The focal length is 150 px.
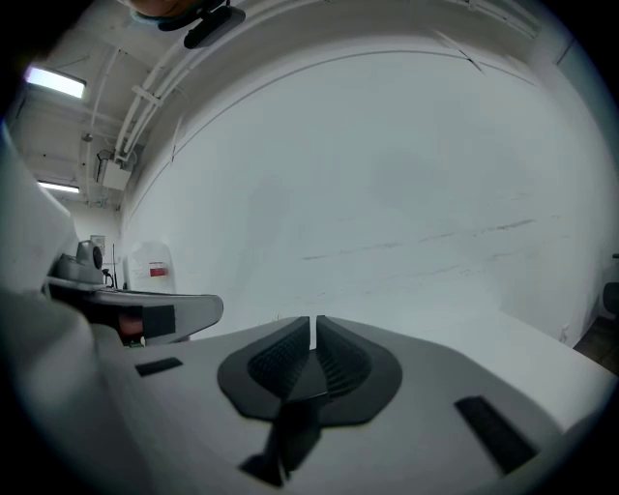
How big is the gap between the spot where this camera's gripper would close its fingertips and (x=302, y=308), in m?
0.445

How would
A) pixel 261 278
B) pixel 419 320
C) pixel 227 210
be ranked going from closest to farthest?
1. pixel 419 320
2. pixel 261 278
3. pixel 227 210

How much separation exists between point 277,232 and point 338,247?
238mm

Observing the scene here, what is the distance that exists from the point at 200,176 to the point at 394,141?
3.424ft

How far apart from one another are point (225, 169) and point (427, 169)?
0.903 meters

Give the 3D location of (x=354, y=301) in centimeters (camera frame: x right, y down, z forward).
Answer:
(14.2, 18.5, 45.6)

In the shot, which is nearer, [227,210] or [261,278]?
[261,278]

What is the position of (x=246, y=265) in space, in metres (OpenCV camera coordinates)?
(-0.280, 0.086, 0.594)

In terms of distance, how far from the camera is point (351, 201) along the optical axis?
0.468m

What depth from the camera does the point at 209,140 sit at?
0.745 m

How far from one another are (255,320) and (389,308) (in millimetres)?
533

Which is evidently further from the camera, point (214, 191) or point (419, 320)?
point (214, 191)

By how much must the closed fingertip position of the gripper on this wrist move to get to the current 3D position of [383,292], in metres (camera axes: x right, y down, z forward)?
(0.237, 0.098, 0.322)

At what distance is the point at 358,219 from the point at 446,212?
0.986ft

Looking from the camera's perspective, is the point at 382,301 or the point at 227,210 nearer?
the point at 382,301

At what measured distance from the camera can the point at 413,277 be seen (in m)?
0.401

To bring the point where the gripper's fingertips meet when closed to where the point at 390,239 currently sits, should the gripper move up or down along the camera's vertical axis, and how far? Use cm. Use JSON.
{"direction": "up", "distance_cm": 7.2}

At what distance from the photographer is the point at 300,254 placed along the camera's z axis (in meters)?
0.519

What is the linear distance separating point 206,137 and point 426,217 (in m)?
1.346

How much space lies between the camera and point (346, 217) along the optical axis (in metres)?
0.472

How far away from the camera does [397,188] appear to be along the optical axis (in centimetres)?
42.1

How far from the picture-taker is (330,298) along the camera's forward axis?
1.580 feet

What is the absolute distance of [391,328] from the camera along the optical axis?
16.33 inches

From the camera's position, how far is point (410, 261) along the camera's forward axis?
1.331ft

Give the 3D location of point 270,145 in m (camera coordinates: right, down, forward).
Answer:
(-0.187, -0.455, 0.578)

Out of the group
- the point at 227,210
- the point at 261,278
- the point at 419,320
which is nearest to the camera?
the point at 419,320

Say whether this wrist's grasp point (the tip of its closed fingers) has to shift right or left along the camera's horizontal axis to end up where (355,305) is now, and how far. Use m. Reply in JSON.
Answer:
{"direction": "right", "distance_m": 0.153}
